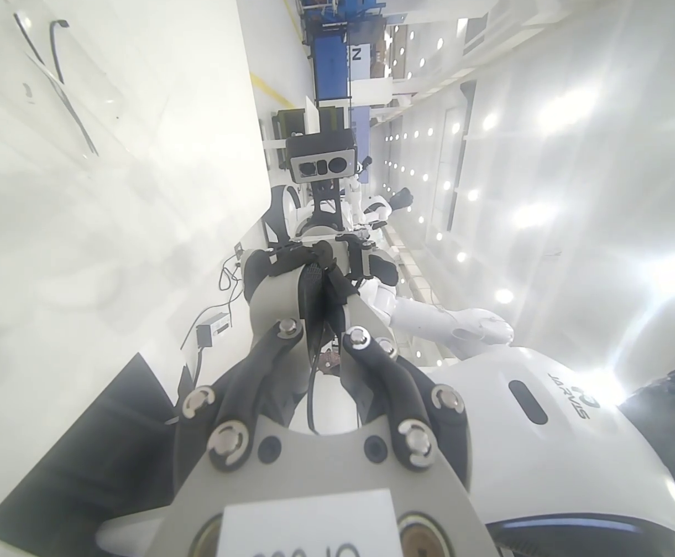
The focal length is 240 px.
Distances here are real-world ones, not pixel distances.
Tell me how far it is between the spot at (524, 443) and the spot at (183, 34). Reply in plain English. Around 0.73 m.
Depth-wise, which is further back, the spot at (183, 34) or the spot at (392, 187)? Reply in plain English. The spot at (392, 187) is the more distant one.
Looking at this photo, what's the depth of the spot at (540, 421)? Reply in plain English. The camera is 0.36 m from the spot at (540, 421).
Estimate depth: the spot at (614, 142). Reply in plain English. I'd say 3.36 m.
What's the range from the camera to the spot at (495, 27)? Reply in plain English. Roughly 4.07 m from the viewpoint.
